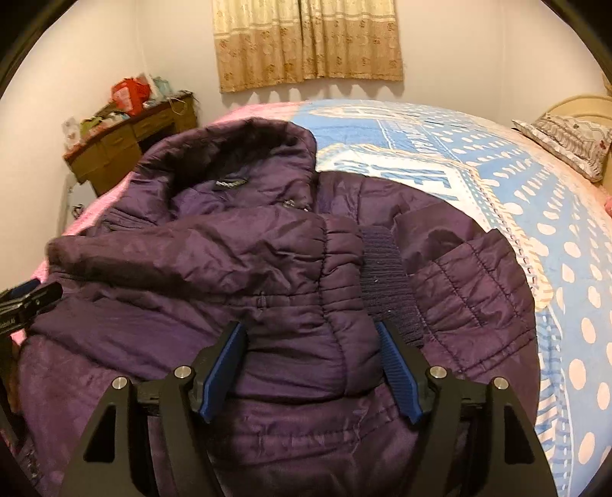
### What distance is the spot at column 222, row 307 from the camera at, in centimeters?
11.4 centimeters.

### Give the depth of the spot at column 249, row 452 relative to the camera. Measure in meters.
Roughly 0.072 meters.

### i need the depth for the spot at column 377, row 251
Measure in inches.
Approximately 5.2 inches.

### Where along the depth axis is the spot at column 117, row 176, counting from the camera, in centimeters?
The depth is 112.0 centimeters.

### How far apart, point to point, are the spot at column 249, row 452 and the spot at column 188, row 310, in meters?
Just about 0.080 meters.

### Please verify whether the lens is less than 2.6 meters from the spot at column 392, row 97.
yes

